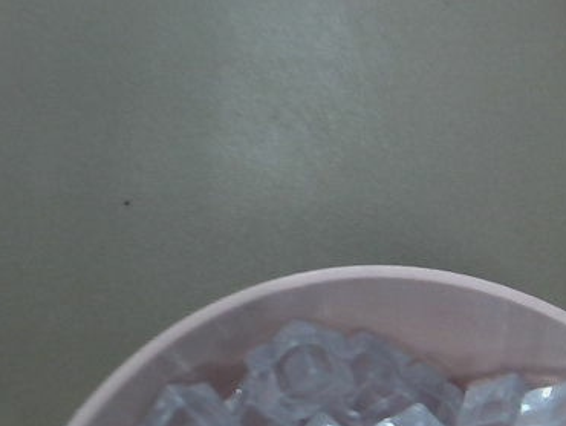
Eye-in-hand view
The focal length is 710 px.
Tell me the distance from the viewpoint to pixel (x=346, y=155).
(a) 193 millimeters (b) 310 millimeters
b
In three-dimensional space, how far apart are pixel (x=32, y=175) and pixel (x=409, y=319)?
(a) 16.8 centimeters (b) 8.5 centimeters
a
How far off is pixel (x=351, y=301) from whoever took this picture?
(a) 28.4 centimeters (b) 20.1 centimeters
b
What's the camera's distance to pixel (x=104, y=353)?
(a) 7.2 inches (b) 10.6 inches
b
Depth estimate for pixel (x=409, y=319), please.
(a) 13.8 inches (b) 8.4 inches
b
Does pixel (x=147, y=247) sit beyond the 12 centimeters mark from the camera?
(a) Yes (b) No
a
